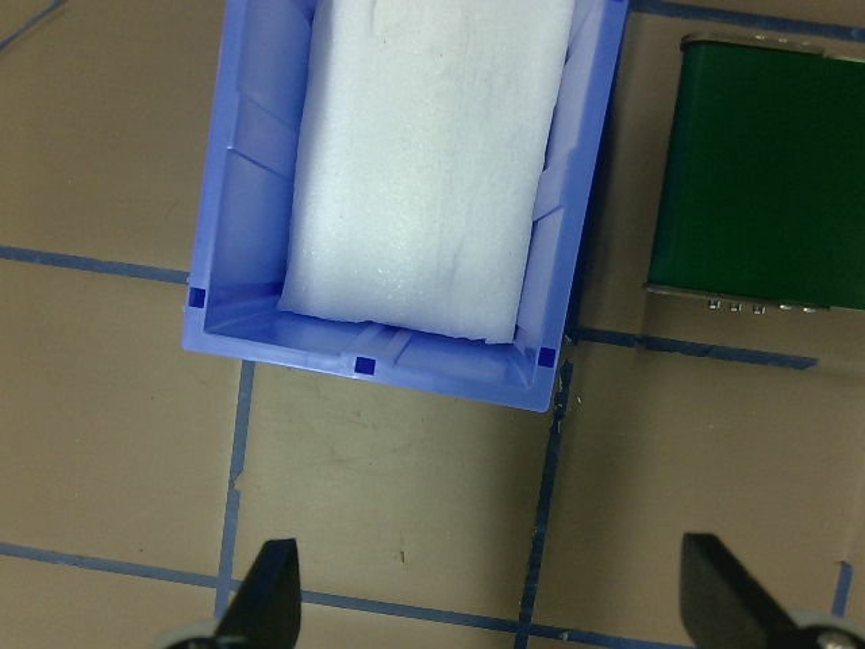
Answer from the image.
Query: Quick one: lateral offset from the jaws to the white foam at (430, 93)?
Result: left 19 millimetres
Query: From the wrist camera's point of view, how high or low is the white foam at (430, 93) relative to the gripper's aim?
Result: up 184 millimetres
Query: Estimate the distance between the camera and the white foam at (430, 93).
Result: roughly 425 millimetres
